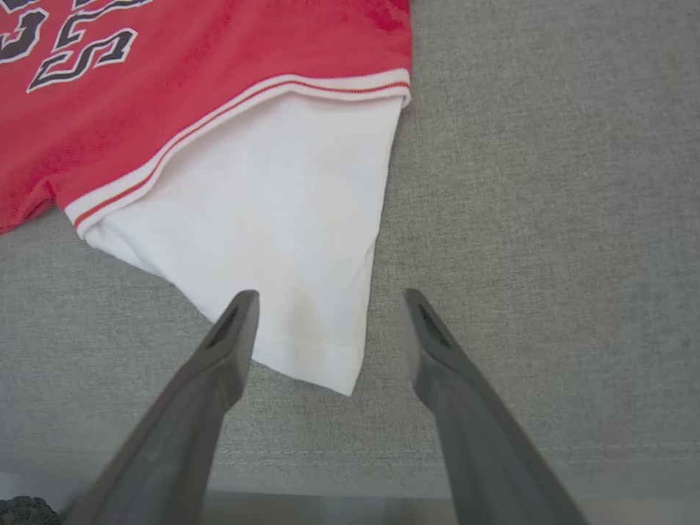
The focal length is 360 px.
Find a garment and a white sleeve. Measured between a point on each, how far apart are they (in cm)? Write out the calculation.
Garment: pixel (50, 97), depth ≈ 18.6 cm
White sleeve: pixel (254, 217), depth ≈ 14.7 cm
Gap across the image ≈ 13.8 cm
Depth gap = 18.6 - 14.7 = 3.9 cm
Total distance = √(gap across the image² + depth gap²) = √(13.8² + 3.9²) = 14.3 cm
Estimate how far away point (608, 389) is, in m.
0.122
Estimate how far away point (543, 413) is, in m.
0.126
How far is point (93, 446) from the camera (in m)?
0.166
